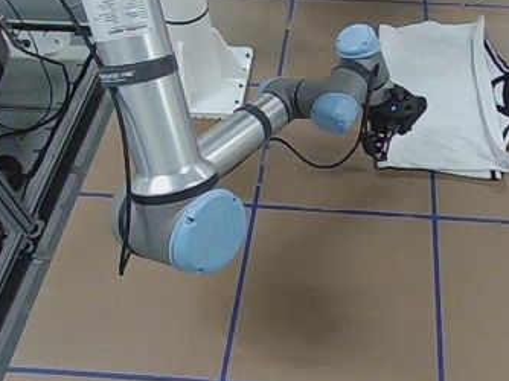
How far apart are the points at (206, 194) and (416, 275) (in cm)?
56.5
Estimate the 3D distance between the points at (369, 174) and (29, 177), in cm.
157.4
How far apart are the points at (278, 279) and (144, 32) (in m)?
0.616
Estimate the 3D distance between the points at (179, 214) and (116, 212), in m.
0.131
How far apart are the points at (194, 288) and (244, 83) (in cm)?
59.6
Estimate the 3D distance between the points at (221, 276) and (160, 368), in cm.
21.5
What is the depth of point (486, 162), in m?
1.313
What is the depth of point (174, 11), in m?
1.247
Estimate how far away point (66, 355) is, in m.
1.056
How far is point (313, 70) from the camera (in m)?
1.511
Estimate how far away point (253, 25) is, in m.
1.630
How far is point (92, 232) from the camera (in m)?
1.212
